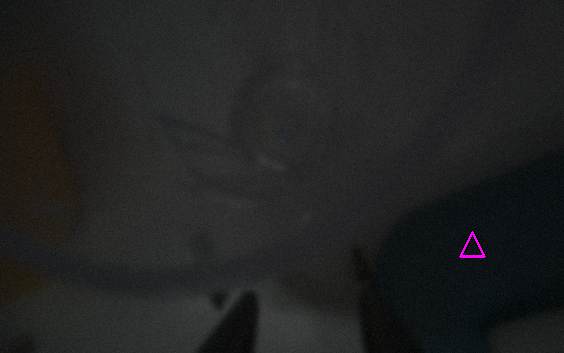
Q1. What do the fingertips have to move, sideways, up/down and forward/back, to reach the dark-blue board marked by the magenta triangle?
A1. 9.2 centimetres to the right, 1.3 centimetres up, 1.9 centimetres forward

